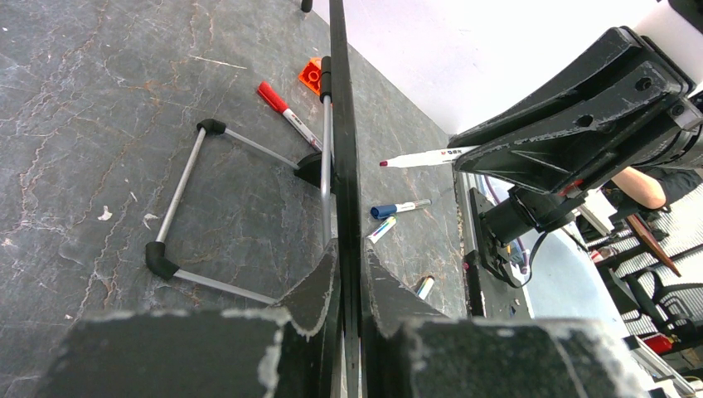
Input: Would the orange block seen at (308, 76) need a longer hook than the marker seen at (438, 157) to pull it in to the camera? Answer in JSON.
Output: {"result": "yes"}
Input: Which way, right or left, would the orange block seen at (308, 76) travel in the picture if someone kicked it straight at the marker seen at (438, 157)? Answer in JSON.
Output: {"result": "right"}
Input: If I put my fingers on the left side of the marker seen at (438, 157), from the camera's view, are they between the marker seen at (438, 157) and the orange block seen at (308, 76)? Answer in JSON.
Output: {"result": "yes"}
